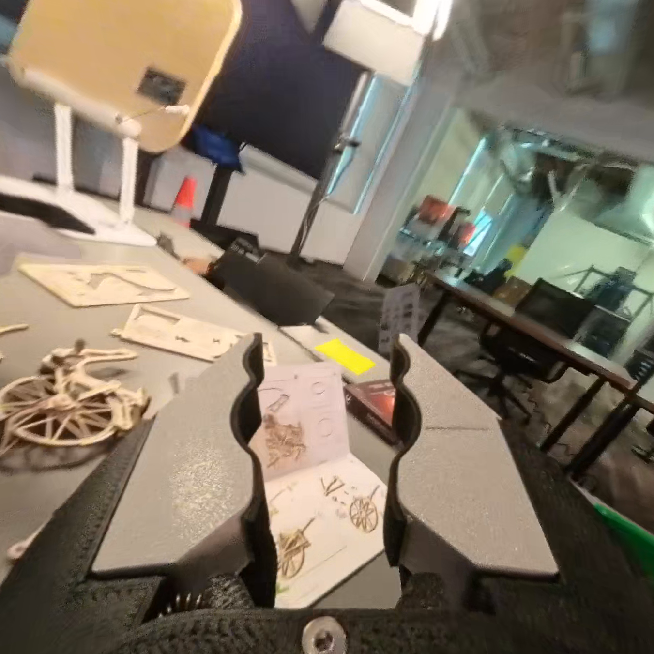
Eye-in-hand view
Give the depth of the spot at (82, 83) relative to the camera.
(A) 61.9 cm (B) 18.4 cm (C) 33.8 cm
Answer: A
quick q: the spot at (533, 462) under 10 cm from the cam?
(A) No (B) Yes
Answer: B
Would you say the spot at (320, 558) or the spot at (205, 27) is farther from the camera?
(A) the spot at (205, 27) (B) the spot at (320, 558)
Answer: A
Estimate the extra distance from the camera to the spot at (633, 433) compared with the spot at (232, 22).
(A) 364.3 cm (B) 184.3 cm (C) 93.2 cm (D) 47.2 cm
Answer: A
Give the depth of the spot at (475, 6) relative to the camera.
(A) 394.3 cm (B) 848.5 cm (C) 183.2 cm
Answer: A
